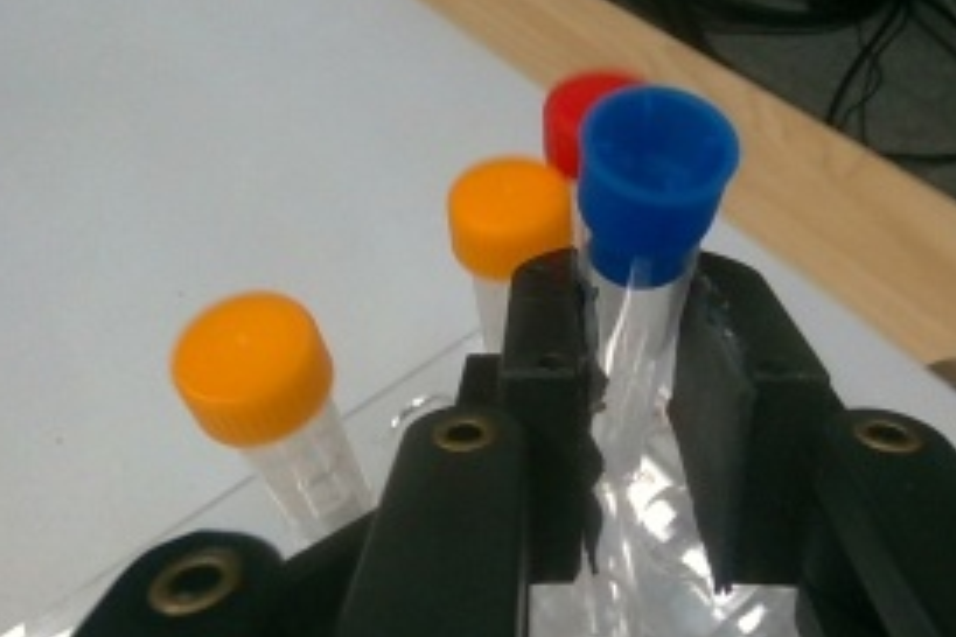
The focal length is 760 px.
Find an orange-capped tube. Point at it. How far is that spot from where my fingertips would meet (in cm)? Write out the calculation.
Where the fingertips would meet: at (615, 333), depth ≈ 11.2 cm
Orange-capped tube: at (250, 362), depth ≈ 10.6 cm
Forward = object depth − fingertip depth = 10.6 − 11.2 = -0.6 cm
Right of the fingertips ≈ -5.1 cm
Down from the fingertips ≈ 0.4 cm
Distance = √(forward² + right² + down²) = √((-0.6)² + (-5.1)² + 0.4²) = 5.2 cm
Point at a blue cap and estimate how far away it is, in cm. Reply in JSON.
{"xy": [656, 134], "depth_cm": 6.7}
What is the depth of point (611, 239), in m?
0.073
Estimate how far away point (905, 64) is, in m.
1.424
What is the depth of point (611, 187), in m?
0.066
